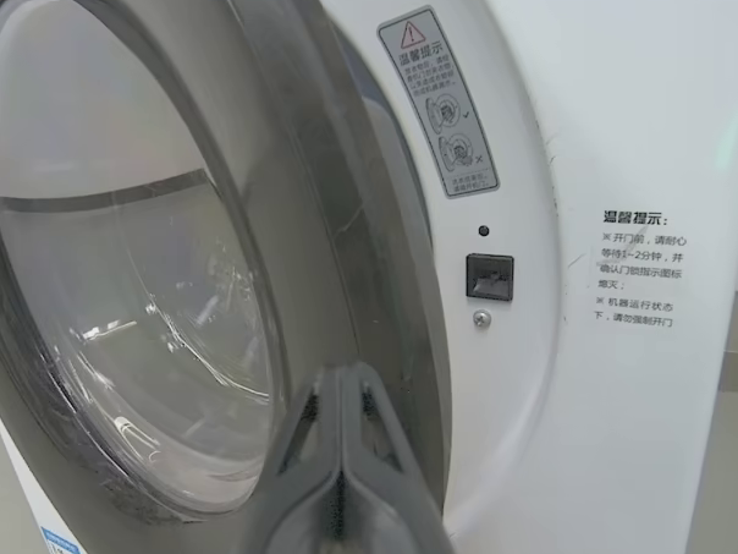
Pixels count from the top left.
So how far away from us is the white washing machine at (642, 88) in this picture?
Roughly 9.1 in.
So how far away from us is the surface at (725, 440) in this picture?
Roughly 36.1 in.
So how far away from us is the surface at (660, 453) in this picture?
Roughly 10.8 in.
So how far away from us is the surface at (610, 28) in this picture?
Roughly 9.1 in.
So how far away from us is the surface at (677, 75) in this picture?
Roughly 8.9 in.
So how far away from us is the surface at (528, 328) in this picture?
Roughly 11.8 in.
